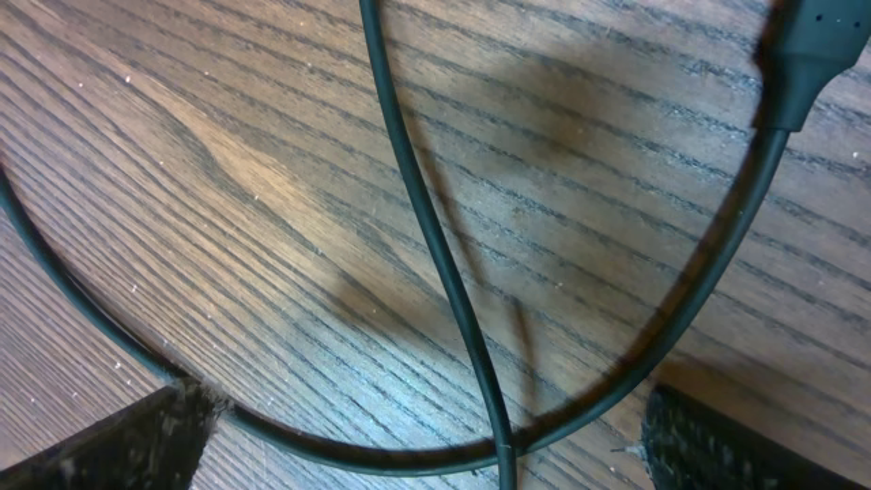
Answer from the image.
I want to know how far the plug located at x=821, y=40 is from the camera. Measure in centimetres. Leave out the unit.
7.4
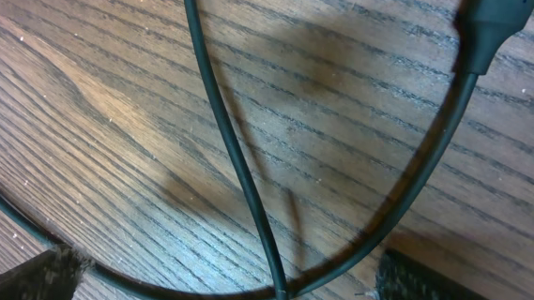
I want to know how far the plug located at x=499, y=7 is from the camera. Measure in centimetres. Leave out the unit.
7.3
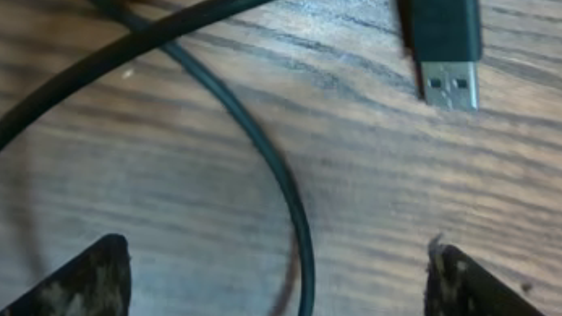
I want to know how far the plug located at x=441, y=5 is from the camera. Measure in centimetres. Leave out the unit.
11.5
